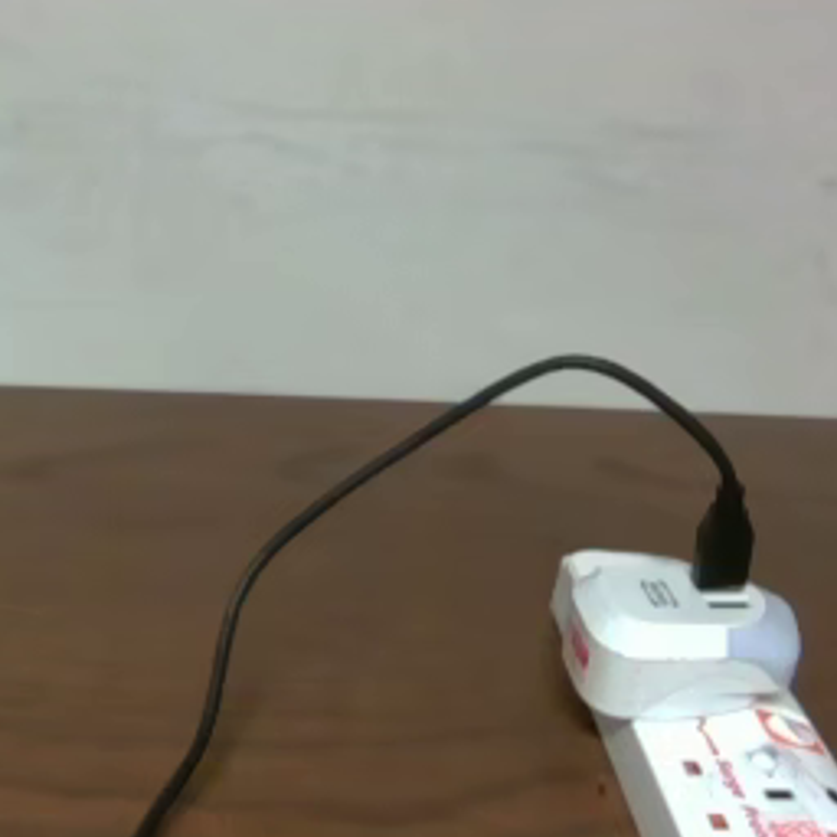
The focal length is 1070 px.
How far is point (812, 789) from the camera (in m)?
0.305
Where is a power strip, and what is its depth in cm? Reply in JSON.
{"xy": [743, 799], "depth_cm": 30.2}
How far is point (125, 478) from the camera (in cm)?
51.8
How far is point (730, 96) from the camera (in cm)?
52.7
